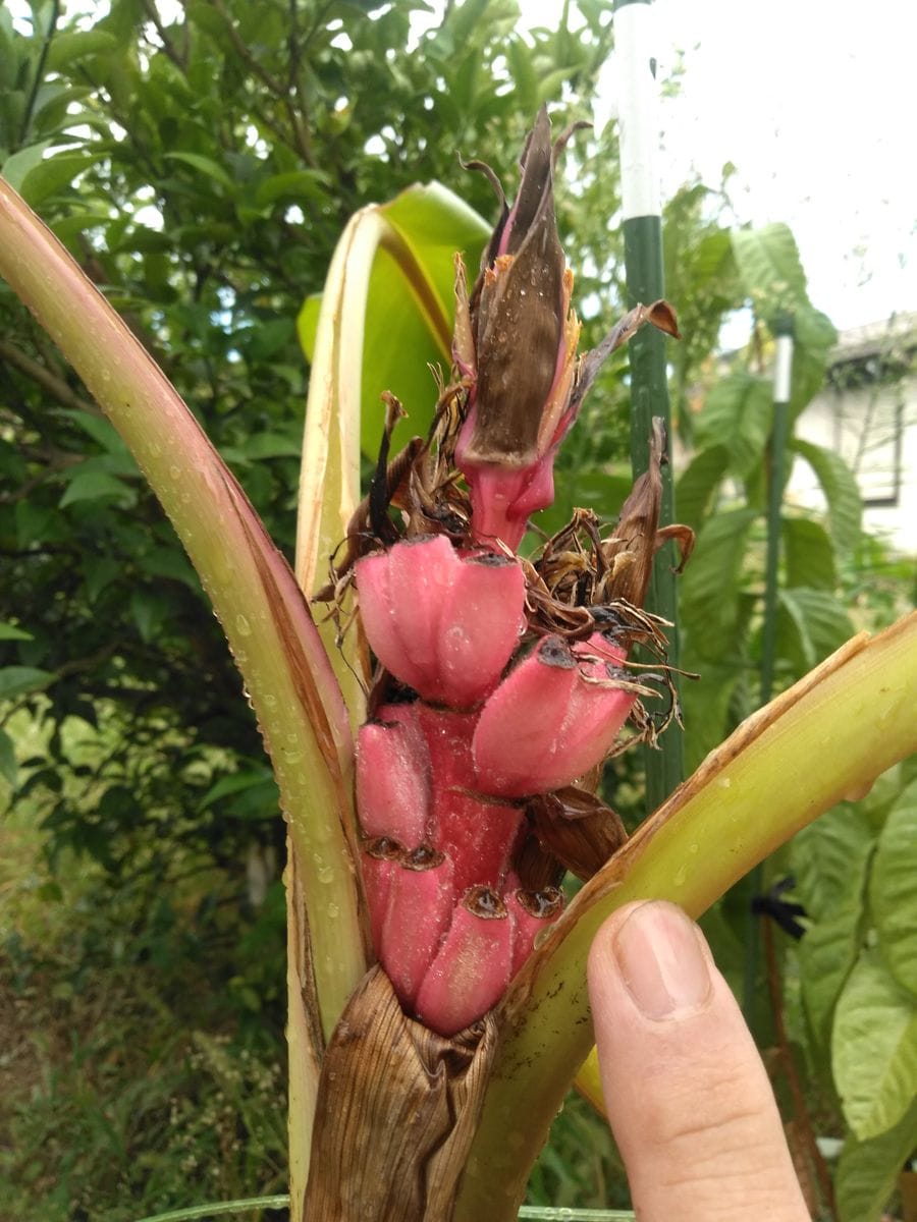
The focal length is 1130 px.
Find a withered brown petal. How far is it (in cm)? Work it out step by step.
Location: (521, 320)
Edges: (501, 464), (545, 110)
Span in pixels = sqrt((545 - 501)^2 + (464 - 110)^2) = 357 px
Real span ≈ 5.7 cm
Depth = focal length * real span / span in pixels = 1130 * 5.7 / 357 = 18.0 cm
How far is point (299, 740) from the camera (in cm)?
18.3
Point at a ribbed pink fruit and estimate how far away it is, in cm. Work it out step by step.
Location: (441, 617)
Edges: (369, 555), (501, 670)
Span in pixels = sqrt((501 - 369)^2 + (670 - 555)^2) = 175 px
Real span ≈ 2.8 cm
Depth = focal length * real span / span in pixels = 1130 * 2.8 / 175 = 18.1 cm
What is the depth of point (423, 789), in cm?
19.3
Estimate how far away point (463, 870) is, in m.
0.191
